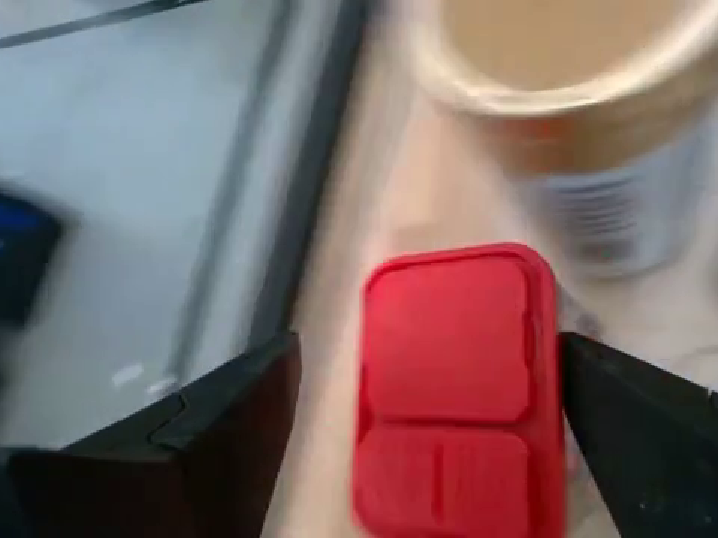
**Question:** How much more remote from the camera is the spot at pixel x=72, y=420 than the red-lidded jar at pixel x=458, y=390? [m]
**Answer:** 1.579 metres.

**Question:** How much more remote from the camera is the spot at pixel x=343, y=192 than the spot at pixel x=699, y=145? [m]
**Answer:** 0.146 metres.

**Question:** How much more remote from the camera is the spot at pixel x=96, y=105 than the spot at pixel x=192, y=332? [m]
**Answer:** 0.661 metres.

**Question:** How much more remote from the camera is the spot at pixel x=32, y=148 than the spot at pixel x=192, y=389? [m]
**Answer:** 2.260 metres.

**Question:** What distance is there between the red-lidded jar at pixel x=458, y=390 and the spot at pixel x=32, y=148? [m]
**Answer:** 2.789 metres.

